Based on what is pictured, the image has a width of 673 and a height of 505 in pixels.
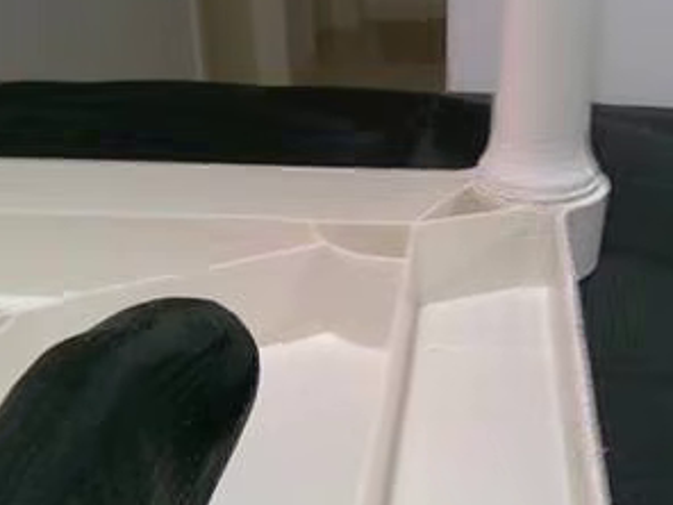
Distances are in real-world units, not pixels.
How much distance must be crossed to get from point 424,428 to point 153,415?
167 mm

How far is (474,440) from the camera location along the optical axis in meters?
0.233

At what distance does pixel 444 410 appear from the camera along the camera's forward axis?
24.6cm

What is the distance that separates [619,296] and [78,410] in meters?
0.323

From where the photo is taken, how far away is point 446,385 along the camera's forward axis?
258 mm

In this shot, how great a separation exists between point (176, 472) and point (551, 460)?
0.160m

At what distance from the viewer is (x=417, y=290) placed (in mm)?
301

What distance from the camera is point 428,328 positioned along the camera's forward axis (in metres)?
0.284

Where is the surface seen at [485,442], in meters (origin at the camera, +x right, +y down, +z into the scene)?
(0.038, 0.048, 0.232)

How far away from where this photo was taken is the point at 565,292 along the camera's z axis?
29.3 centimetres

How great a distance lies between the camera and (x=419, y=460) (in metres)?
0.227

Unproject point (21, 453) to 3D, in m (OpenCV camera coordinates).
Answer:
(-0.023, 0.015, 0.071)

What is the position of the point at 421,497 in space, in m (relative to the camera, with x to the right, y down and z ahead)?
(0.020, 0.057, 0.215)

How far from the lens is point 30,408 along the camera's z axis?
7.8 cm

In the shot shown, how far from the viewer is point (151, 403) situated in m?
0.080

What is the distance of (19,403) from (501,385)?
193 mm
